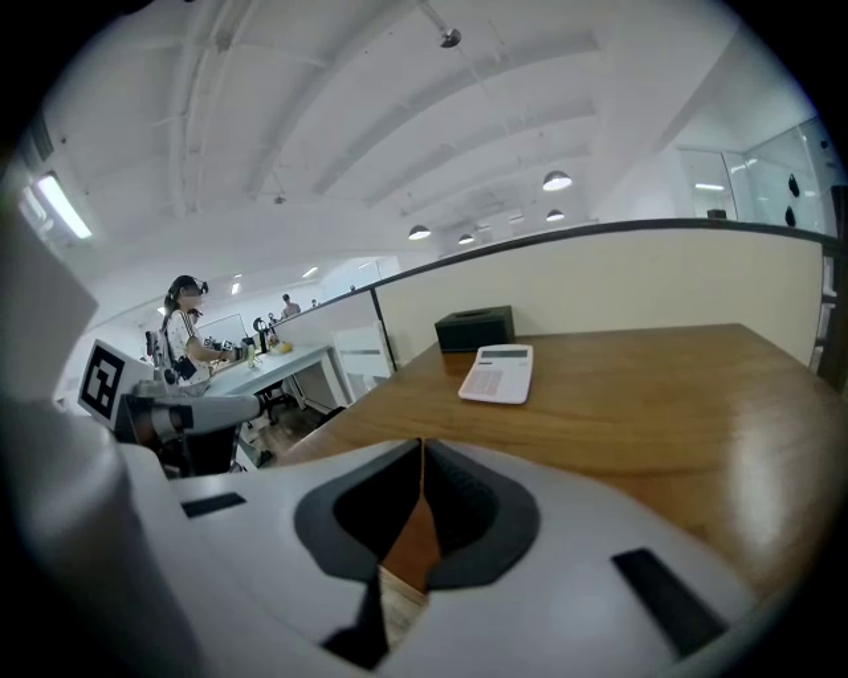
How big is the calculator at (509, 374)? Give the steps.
Physical size: about 12.1 cm
Opposite edges: (470, 368), (532, 378)
Size in the image = sqrt((532 - 470)^2 + (378 - 368)^2) = 63 px
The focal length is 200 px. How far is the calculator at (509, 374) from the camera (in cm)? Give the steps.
Depth = focal length * physical size / size in the image = 200 * 12.1 / 63 = 38.4 cm
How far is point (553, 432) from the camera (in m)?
0.22
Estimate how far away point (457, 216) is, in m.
4.75
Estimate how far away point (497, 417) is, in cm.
28.3
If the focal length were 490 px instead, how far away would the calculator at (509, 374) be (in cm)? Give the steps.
Depth = focal length * physical size / size in the image = 490 * 12.1 / 63 = 94.1 cm
